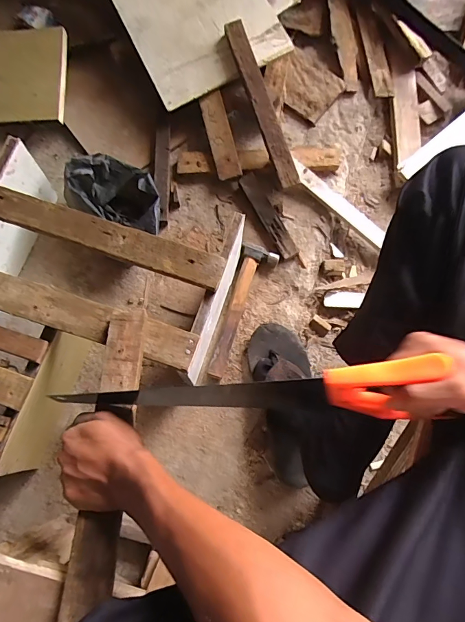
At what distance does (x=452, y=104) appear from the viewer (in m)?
0.882

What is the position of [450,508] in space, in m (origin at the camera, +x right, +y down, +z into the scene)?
(0.190, 0.174, 0.333)

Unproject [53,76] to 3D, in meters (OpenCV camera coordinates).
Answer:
(-0.354, -0.459, 0.773)

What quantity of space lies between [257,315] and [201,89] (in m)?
0.449

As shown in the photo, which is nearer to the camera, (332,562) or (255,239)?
(332,562)

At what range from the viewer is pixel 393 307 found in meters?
0.498

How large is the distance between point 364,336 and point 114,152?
0.605 m

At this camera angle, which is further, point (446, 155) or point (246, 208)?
point (246, 208)

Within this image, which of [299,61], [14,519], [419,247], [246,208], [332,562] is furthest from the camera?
[299,61]

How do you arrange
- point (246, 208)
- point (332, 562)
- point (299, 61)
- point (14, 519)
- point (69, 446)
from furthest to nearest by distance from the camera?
point (299, 61), point (246, 208), point (14, 519), point (69, 446), point (332, 562)

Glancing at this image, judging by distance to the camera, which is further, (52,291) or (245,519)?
(245,519)

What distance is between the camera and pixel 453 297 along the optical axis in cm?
44.0

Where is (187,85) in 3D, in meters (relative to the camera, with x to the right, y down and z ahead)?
(-0.088, -0.426, 0.758)

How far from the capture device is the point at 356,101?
0.838 m

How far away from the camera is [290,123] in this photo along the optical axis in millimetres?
813

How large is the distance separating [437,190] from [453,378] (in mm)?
273

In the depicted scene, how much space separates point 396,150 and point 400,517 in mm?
735

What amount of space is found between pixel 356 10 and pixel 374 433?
2.799 feet

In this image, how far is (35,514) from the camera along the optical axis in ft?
1.883

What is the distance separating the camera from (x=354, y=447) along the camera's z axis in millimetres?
498

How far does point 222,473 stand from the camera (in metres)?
0.616

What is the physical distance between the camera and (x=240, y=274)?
0.695 metres

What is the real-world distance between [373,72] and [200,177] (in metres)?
0.425
